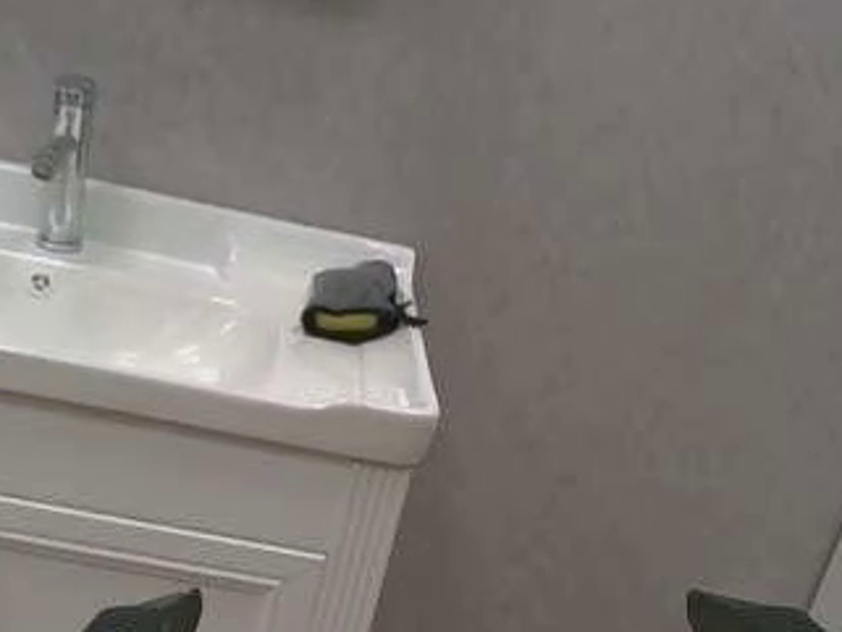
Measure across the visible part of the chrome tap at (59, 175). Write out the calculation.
Physical span ≈ 19.3 cm
Endpoints: (53, 250), (69, 75)
Apparent span = √((69 - 53)² + (250 - 75)²) = 176 px
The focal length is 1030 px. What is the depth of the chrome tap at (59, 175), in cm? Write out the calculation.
Distance = focal length · physical span / apparent span = 1030 · 19.3 / 176 = 112.9 cm
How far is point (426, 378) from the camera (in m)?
0.899
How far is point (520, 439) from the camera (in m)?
1.333
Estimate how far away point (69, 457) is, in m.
0.813
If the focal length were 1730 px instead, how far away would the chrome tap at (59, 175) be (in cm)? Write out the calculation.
Distance = focal length · physical span / apparent span = 1730 · 19.3 / 176 = 189.7 cm
